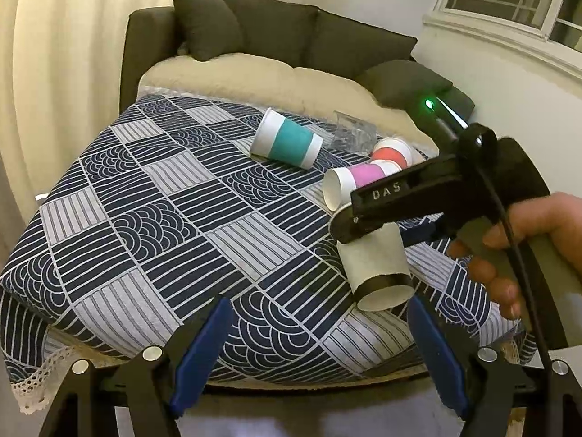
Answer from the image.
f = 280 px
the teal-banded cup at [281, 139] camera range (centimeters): 36.8
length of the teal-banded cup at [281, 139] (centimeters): 9.2
